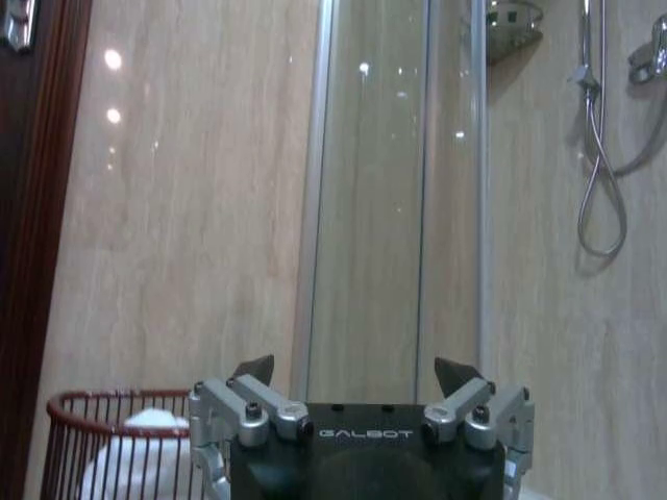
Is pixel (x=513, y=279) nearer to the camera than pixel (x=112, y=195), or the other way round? pixel (x=112, y=195)
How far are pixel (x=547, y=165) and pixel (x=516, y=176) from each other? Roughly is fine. 108 millimetres
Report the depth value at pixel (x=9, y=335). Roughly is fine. 589 millimetres
